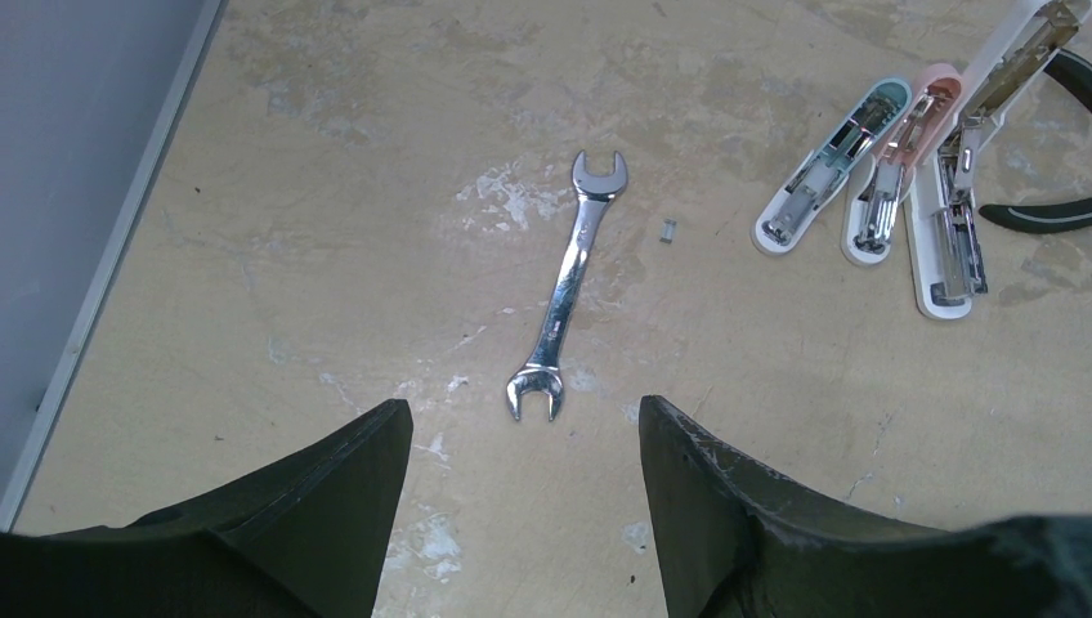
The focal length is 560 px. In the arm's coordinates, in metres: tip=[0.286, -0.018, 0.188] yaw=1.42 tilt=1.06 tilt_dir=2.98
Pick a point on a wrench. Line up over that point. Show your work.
Wrench: pixel (536, 376)
Going straight down, the gripper lands at: (534, 426)
Error right in the image ≈ 0.001 m
Error up in the image ≈ 0.028 m
Image right, in the arm's axes = (cos(yaw), sin(yaw)) = (cos(1.42), sin(1.42)) = (0.150, 0.989)
Image up, in the arm's axes = (-sin(yaw), cos(yaw)) = (-0.989, 0.150)
Move = error right × image right + error up × image up = 0.001 × (0.150, 0.989) + 0.028 × (-0.989, 0.150) = (-0.028, 0.005) m
Goal = tip + move = (0.286, -0.018) + (-0.028, 0.005) = (0.258, -0.013) m
Length of the move = √((-0.028)² + 0.005²) = 0.028 m
Lined up already (within 0.02 m)? 0.028 ≥ 0.02, so no
